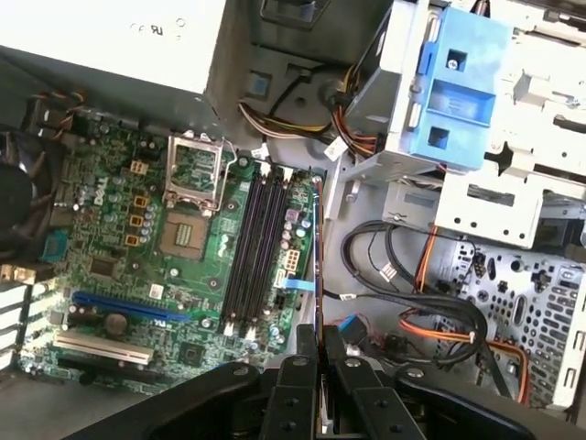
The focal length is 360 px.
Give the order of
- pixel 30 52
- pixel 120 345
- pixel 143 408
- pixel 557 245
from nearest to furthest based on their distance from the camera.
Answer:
pixel 143 408, pixel 30 52, pixel 557 245, pixel 120 345

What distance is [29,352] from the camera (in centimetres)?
33.6

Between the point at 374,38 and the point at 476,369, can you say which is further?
the point at 476,369

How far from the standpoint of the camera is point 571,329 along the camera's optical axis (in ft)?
0.716

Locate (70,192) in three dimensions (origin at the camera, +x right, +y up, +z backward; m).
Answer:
(-0.208, 0.030, -0.333)

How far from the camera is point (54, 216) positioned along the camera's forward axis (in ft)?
1.037

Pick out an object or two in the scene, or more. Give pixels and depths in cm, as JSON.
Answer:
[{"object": "socket", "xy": [193, 221], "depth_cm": 33.9}, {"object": "motherboard", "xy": [111, 230], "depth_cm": 33.7}]

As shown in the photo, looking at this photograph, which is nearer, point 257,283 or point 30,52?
point 30,52

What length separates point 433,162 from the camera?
20.5cm

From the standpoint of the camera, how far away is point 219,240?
34.3 cm

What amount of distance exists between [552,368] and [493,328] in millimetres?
65

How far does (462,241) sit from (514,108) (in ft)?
0.563

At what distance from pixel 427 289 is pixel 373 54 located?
0.207m

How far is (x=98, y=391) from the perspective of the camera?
337mm

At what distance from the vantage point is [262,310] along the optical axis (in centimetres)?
34.7

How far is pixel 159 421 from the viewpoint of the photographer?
0.272ft

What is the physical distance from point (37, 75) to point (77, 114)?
0.080m

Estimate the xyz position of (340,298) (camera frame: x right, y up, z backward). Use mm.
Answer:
(45, -72, -352)
